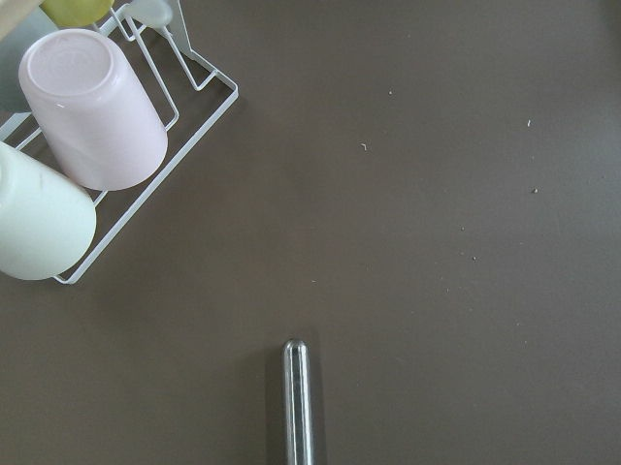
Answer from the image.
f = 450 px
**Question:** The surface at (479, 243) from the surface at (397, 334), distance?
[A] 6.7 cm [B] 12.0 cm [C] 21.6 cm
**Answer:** B

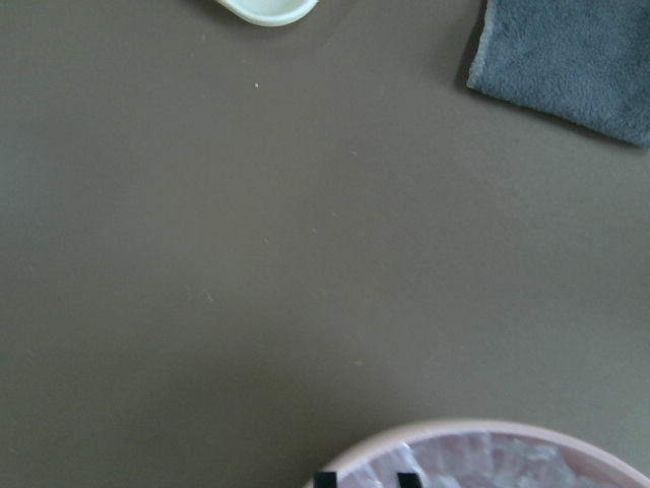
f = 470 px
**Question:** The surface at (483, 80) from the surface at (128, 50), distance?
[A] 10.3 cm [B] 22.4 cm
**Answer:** B

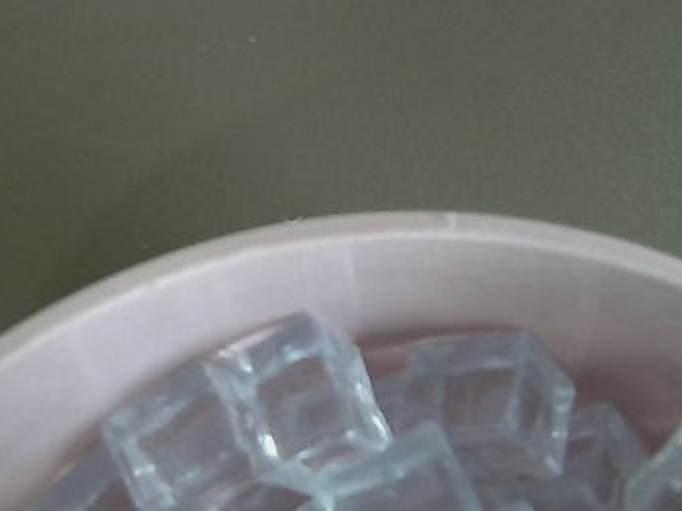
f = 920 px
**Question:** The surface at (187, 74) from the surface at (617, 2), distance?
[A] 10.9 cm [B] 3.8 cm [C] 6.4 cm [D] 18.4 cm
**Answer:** A

